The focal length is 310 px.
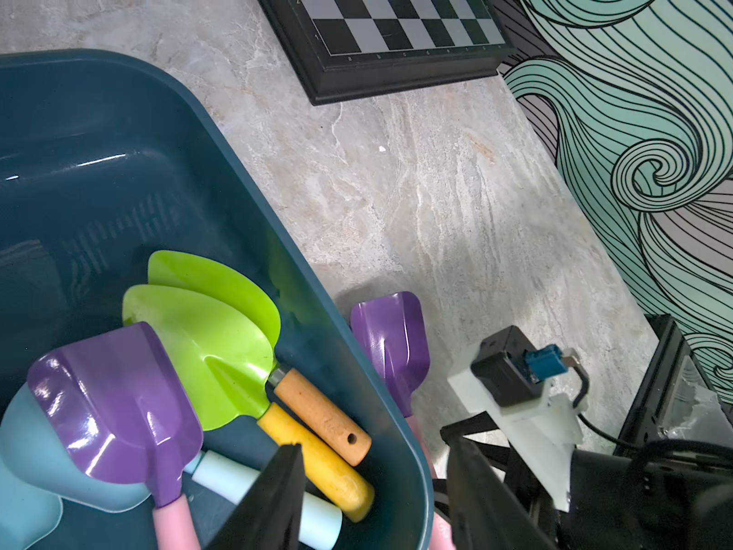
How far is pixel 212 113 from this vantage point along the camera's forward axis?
0.28m

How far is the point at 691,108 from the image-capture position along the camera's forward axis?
1.374 feet

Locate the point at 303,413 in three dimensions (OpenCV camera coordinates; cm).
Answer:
(-4.5, 9.3, 22.3)

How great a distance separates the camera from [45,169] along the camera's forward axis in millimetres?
212

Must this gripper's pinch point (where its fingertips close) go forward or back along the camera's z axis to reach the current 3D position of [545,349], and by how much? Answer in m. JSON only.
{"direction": "forward", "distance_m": 0.080}

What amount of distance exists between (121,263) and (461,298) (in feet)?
1.00

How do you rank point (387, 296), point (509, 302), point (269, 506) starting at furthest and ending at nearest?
point (509, 302) → point (387, 296) → point (269, 506)

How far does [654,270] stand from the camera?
0.53 m

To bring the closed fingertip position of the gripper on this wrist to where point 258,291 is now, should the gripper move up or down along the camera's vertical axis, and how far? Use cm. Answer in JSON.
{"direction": "up", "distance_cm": 3.9}

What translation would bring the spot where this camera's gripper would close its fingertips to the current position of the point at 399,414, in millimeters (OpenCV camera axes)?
(19, 35, 109)

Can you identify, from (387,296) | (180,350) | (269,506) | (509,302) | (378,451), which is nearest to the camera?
(269,506)

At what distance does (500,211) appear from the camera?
1.355ft

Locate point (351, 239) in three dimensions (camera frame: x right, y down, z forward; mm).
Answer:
(-15, -32, 302)

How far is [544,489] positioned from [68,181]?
365 millimetres

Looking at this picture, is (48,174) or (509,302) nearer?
(48,174)

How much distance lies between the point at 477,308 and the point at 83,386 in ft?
1.09

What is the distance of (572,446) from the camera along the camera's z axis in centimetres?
18.8

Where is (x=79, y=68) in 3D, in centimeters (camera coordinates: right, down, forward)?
(-16.3, -11.0, 18.1)

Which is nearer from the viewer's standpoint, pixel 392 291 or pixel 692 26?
pixel 392 291

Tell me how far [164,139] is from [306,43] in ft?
0.55

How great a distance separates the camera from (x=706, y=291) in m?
0.49

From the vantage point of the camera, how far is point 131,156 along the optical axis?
23.7 cm

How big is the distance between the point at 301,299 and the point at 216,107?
0.632 feet

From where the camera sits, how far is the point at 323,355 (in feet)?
0.77

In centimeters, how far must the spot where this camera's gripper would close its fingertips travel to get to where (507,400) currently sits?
11.7

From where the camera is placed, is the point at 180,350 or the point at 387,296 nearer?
the point at 180,350

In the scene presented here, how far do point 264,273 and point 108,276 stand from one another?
0.10 meters
